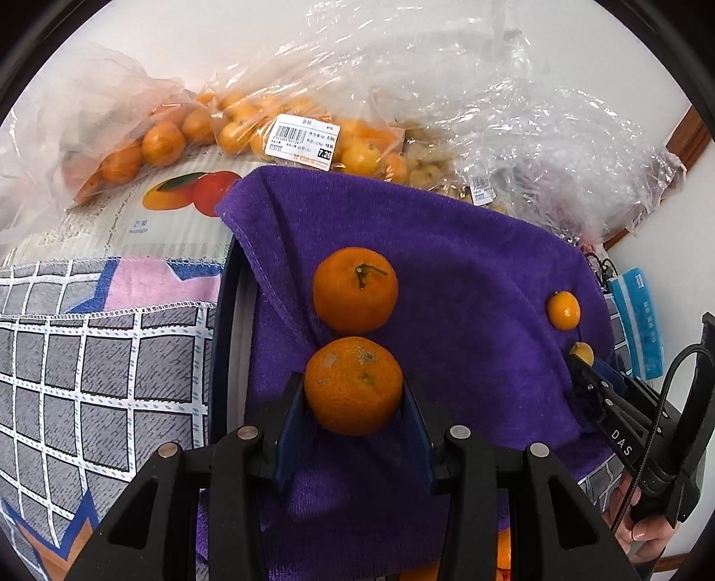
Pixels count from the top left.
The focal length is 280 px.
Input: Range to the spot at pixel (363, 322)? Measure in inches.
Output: 5.0 in
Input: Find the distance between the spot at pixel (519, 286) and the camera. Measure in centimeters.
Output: 19.8 cm
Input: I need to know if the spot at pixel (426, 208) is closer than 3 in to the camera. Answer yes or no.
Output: no
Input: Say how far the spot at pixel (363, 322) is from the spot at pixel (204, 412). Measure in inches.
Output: 3.5 in
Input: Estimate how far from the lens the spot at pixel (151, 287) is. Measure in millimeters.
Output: 128 mm
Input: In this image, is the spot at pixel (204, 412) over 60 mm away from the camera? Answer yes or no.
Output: yes
